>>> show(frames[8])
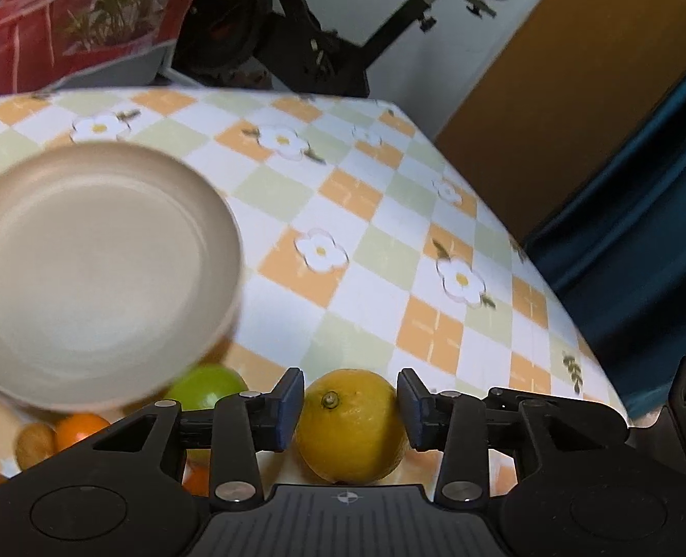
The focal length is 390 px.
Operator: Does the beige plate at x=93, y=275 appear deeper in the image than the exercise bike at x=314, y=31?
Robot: No
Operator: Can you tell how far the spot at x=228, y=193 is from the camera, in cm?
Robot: It's about 28.4 centimeters away.
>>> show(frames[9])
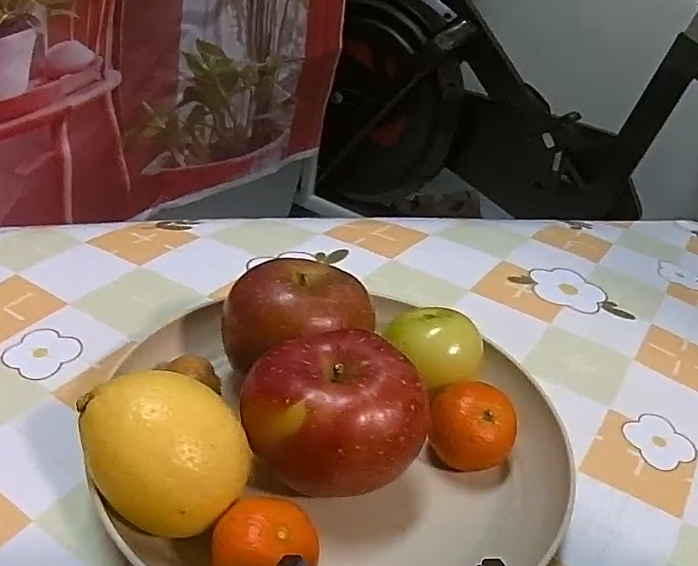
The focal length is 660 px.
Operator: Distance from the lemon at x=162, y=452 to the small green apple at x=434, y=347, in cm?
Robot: Approximately 12.9 centimeters.
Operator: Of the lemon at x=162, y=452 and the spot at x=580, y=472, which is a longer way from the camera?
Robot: The spot at x=580, y=472 is the more distant one.
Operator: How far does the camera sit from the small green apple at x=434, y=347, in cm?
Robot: Looks like 28.2 centimeters.
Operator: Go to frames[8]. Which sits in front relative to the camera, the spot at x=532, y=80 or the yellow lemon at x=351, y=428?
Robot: the yellow lemon at x=351, y=428
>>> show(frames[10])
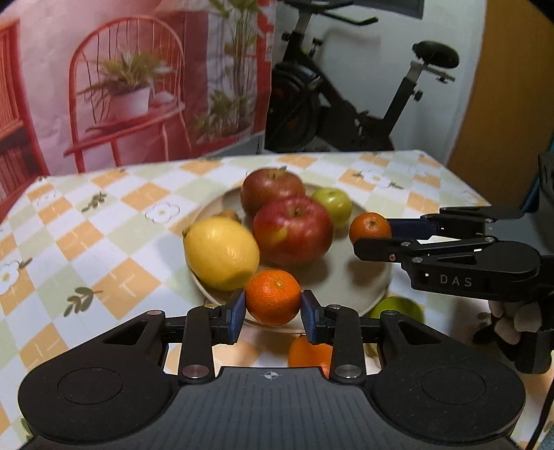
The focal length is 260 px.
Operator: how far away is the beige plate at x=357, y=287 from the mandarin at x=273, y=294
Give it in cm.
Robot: Roughly 11.3 centimeters.
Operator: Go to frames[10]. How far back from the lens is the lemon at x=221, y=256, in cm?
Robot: Close to 18.6 centimeters.
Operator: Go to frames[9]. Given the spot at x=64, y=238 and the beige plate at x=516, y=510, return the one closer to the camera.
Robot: That's the beige plate at x=516, y=510.
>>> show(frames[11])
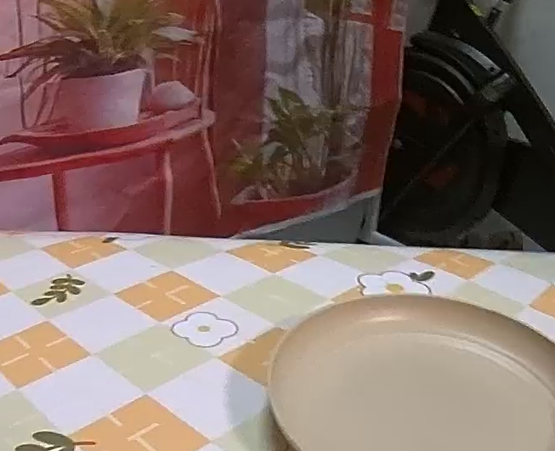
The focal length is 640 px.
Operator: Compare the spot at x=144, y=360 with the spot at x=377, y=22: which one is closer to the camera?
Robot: It looks like the spot at x=144, y=360 is nearer.
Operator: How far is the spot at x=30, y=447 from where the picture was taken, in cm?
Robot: Estimated at 30.4 centimeters.
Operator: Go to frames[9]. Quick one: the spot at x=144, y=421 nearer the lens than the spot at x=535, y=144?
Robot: Yes
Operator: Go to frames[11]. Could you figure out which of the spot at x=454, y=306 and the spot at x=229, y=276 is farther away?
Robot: The spot at x=229, y=276 sits farther back.
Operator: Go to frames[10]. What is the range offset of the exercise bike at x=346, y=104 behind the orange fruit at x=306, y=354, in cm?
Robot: Approximately 81.0 centimeters.
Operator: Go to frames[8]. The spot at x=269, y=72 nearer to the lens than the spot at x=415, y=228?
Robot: No
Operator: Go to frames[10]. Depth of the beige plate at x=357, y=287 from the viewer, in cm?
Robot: It's about 22.3 centimeters away.
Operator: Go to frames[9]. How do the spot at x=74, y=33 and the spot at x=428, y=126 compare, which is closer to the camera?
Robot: The spot at x=74, y=33 is closer to the camera.
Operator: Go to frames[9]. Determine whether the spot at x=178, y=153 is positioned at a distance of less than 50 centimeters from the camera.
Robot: No
